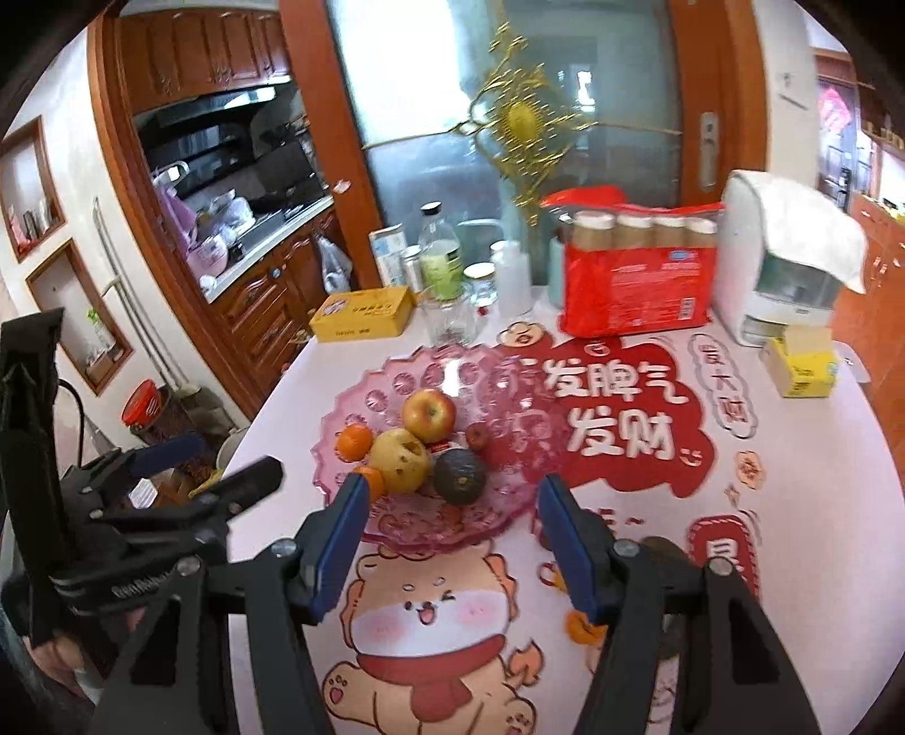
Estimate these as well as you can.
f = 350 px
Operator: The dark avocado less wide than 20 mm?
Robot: no
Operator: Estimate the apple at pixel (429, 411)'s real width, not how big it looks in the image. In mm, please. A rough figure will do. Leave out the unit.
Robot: 63
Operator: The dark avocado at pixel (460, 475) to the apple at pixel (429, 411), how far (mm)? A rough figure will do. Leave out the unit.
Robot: 102
